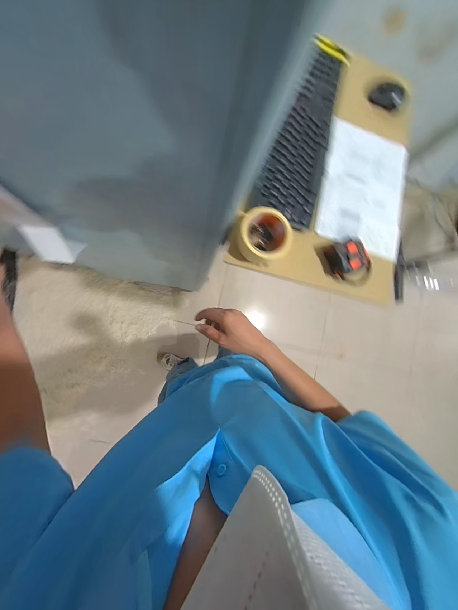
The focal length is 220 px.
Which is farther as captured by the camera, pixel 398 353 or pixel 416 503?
pixel 398 353

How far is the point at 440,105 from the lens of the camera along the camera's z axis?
1.198m

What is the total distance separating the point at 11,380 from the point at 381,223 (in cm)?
76.7

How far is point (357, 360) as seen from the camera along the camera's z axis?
1589 mm

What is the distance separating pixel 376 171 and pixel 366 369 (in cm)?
146.5

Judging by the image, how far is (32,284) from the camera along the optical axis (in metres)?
1.287

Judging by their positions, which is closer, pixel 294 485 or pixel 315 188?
pixel 294 485

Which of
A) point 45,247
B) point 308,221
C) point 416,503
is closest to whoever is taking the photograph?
point 416,503

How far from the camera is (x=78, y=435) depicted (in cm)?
126.9

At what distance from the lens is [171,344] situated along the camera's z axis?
1444mm

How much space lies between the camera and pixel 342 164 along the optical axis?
0.510 m

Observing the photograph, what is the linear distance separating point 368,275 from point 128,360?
1352 mm

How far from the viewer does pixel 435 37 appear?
100.6 cm

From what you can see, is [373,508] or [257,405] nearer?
[373,508]

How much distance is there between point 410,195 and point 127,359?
2348 millimetres

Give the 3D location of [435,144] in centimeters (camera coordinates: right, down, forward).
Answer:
(127.5, -99.2, 137.7)

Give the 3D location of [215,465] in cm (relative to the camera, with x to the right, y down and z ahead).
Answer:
(-1.5, 17.2, 23.7)

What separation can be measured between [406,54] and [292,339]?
5.390ft

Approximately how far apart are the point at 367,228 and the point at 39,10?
69.3 centimetres

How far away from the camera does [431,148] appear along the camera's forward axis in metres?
1.400

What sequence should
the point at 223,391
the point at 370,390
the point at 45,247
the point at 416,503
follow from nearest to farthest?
1. the point at 416,503
2. the point at 223,391
3. the point at 45,247
4. the point at 370,390

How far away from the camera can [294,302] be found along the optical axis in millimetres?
1653

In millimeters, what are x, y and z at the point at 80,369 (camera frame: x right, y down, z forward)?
(-871, 378, 1309)
